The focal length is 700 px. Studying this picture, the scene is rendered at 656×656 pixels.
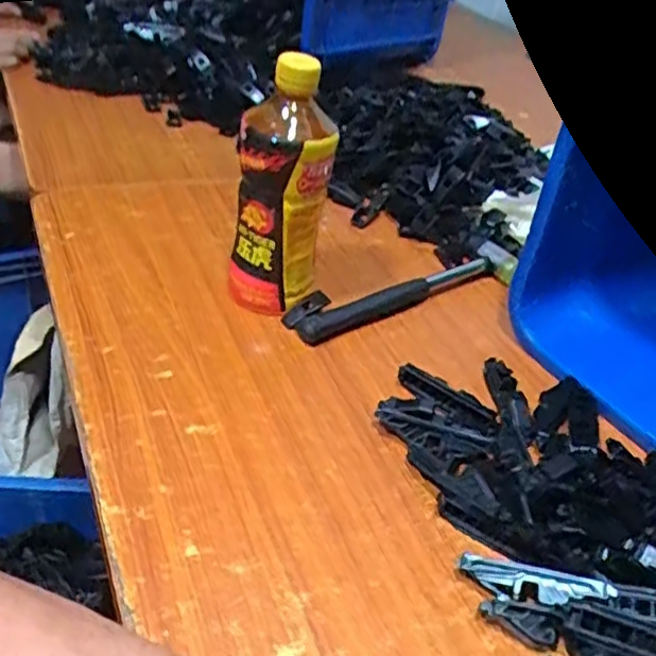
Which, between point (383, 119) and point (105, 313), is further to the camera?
point (383, 119)

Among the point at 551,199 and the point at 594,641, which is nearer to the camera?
the point at 594,641

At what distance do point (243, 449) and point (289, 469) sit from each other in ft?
0.108

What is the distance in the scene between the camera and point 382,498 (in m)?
0.440

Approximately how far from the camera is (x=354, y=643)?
14.25 inches

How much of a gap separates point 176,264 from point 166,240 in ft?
0.106

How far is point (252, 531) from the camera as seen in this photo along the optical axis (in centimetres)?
40.5

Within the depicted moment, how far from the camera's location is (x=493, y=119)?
798 millimetres

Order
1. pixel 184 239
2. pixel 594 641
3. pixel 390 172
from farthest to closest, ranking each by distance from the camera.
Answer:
pixel 390 172, pixel 184 239, pixel 594 641

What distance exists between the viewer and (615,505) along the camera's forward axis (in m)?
0.411

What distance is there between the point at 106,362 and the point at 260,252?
0.143 metres

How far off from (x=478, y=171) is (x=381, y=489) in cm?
41.2

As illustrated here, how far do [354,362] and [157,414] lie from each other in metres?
0.157

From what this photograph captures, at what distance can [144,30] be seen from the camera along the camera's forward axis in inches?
40.36

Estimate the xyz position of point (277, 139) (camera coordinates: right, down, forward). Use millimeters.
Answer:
(-37, -138, 512)

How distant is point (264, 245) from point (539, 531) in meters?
0.287

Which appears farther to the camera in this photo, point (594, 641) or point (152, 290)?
point (152, 290)

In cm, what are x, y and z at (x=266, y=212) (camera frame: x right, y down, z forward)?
(-4.6, -8.7, 52.7)

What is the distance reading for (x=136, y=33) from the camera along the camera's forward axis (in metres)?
1.014

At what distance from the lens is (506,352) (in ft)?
1.937

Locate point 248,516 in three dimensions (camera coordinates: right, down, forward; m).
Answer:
(-0.047, 0.112, 0.414)

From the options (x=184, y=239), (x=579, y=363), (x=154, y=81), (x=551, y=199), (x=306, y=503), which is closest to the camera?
(x=306, y=503)

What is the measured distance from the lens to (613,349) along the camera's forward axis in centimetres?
59.4
